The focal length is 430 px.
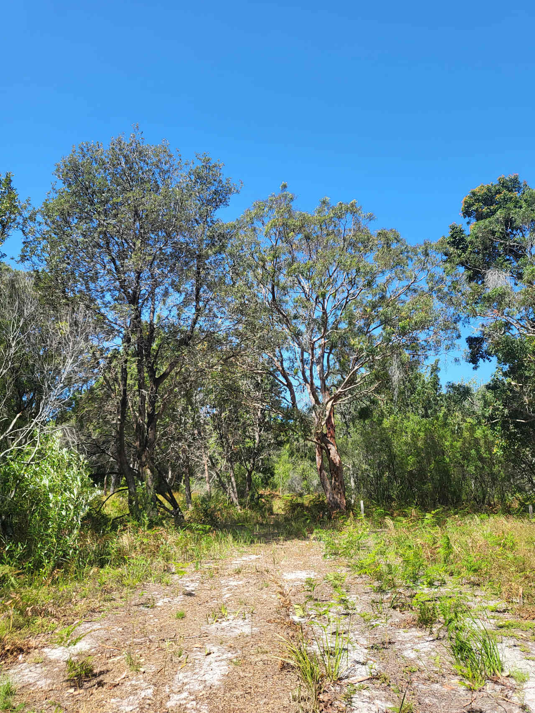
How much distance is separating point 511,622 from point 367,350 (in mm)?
9082

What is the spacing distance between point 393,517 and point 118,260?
11250 millimetres

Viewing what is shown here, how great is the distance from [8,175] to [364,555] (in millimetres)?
11366

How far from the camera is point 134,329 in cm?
1049

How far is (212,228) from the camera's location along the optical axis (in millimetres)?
11594

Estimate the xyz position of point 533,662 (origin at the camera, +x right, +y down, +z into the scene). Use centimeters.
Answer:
(225, 259, 361)

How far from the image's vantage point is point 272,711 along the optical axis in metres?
3.12

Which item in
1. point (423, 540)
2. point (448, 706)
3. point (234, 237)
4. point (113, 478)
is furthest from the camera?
point (113, 478)

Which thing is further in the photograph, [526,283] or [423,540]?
[526,283]

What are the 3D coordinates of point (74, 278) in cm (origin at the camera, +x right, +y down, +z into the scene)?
(-469, -189, 1038)

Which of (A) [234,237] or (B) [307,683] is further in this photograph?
(A) [234,237]

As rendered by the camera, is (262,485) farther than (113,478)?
Yes

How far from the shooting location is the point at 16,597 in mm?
5566

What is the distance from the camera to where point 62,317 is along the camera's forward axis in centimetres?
1003

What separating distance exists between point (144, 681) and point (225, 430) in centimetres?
1324

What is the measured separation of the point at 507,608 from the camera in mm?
4938

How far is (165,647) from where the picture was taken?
14.4 ft

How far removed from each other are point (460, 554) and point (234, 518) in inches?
382

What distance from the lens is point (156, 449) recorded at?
15461 millimetres

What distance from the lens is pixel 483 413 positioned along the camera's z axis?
15.5 m

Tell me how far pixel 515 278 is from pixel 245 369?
33.4 ft

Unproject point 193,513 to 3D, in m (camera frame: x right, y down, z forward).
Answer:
(-2.35, 4.97, 13.54)

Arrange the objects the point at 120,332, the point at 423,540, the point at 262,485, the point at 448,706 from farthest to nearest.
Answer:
the point at 262,485 → the point at 120,332 → the point at 423,540 → the point at 448,706
